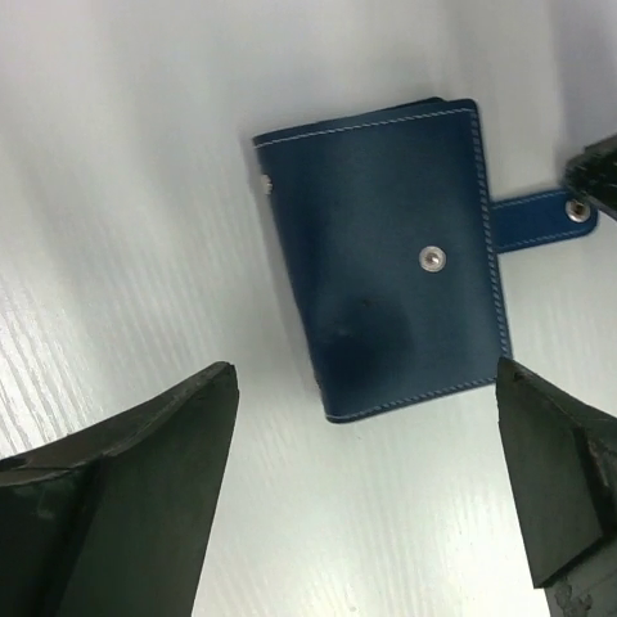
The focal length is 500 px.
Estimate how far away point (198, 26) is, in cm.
16.4
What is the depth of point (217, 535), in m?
0.20
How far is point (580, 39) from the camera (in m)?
0.20
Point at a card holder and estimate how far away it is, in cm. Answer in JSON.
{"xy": [384, 211], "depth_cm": 17.4}
